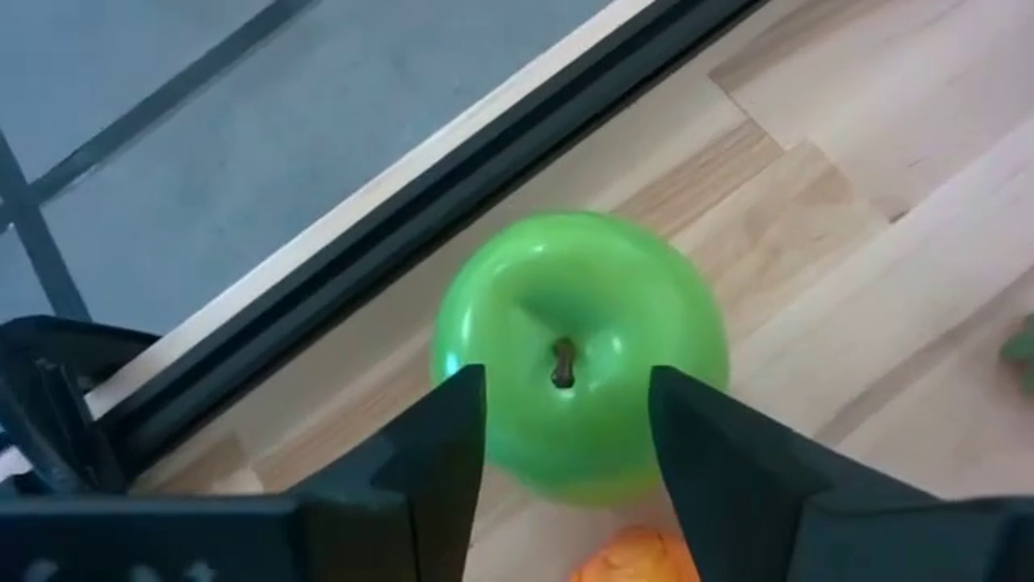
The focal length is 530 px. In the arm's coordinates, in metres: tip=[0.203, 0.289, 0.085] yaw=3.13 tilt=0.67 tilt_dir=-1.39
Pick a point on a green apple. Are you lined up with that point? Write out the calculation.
Green apple: pixel (579, 301)
Spot straight below the gripper: (572, 393)
Error right in the image ~ 0.003 m
Error up in the image ~ 0.022 m
Image right, in the arm's axes = (cos(yaw), sin(yaw)) = (cos(3.13), sin(3.13)) = (-1.000, 0.012)
Image up, in the arm's axes = (-sin(yaw), cos(yaw)) = (-0.012, -1.000)
Move = error right * image right + error up * image up = 0.003 * (-1.000, 0.012) + 0.022 * (-0.012, -1.000) = (-0.003, -0.022) m
Target = tip + move = (0.203, 0.289) + (-0.003, -0.022) = (0.200, 0.267) m
Distance to move = sqrt((-0.003)**2 + (-0.022)**2) = 0.022 m
Lined up (within 0.02 m)? 0.022 >= 0.02, so no
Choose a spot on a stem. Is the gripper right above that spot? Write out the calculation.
Stem: pixel (561, 377)
Spot straight below the gripper: (572, 393)
Error right in the image ~ -0.002 m
Error up in the image ~ 0.004 m
Image right, in the arm's axes = (cos(yaw), sin(yaw)) = (cos(3.13), sin(3.13)) = (-1.000, 0.012)
Image up, in the arm's axes = (-sin(yaw), cos(yaw)) = (-0.012, -1.000)
Move = error right * image right + error up * image up = -0.002 * (-1.000, 0.012) + 0.004 * (-0.012, -1.000) = (0.002, -0.004) m
Target = tip + move = (0.203, 0.289) + (0.002, -0.004) = (0.205, 0.285) m
Distance to move = sqrt(0.002**2 + (-0.004)**2) = 0.004 m
Lined up (within 0.02 m)? 0.004 < 0.02, so yes
